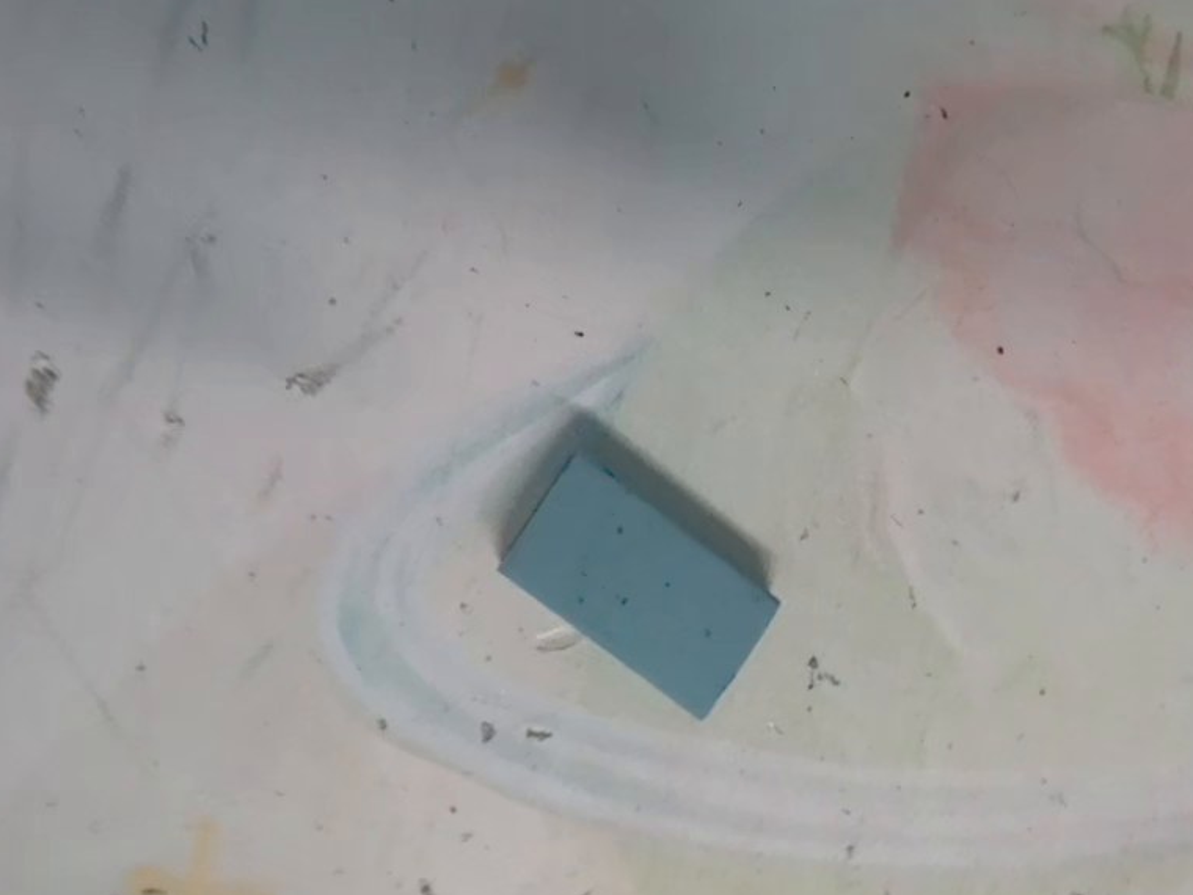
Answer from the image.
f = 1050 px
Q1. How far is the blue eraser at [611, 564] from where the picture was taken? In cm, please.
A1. I'd say 18.4 cm.

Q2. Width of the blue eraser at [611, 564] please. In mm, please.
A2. It's about 25 mm across.

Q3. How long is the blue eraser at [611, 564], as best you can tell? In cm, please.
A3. It measures roughly 4.5 cm.

